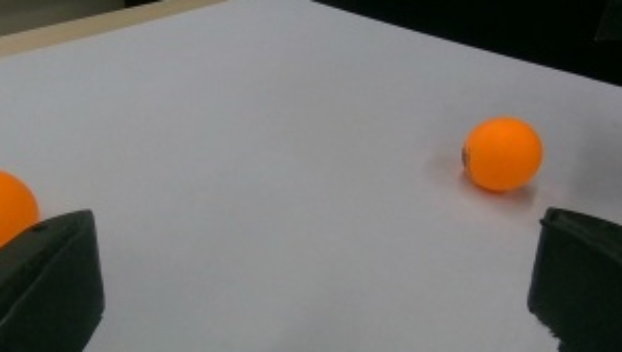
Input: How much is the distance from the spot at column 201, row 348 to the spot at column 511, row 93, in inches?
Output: I get 13.0 in.
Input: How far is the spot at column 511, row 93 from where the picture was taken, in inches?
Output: Maybe 15.3 in.
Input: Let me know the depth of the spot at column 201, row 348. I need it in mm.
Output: 162 mm.
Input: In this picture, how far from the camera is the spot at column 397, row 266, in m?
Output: I'd estimate 0.211 m.
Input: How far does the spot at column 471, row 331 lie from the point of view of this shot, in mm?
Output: 187 mm.
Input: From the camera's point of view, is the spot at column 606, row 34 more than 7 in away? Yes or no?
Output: yes
